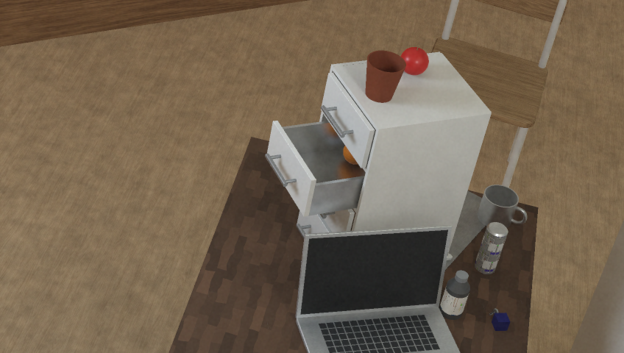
If I'm looking through this camera, how far away is the cup @ (383, 75), in centimetres? Round it. Answer in JSON.
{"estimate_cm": 292}
Which is farther away in this picture, the spot at pixel (536, 288) or the laptop @ (374, 291)? Answer in JSON.
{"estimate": "spot at pixel (536, 288)"}
the block @ (500, 321) further than 400 centimetres from cam
Answer in JSON.
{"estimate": false}
How far are the block @ (500, 321) and the cup @ (383, 75) from each other, in centimetres? Round it. Answer in JSON.
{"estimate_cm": 68}
